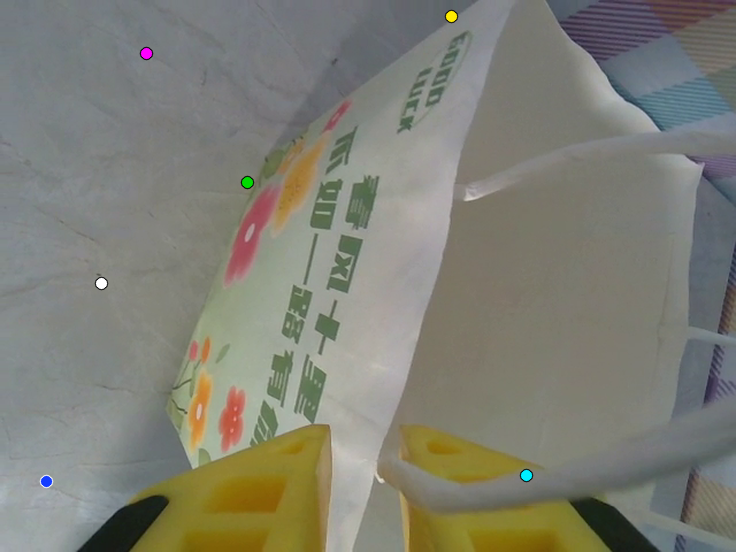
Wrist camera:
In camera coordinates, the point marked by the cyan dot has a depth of 2.7 inches.
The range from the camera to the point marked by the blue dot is 11.5 inches.
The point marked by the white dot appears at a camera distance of 12.0 inches.
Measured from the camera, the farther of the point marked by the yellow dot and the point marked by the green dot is the point marked by the yellow dot.
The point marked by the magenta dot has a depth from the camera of 12.3 inches.
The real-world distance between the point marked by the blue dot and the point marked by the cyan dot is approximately 13.4 inches.
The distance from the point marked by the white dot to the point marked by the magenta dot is 6.4 inches.
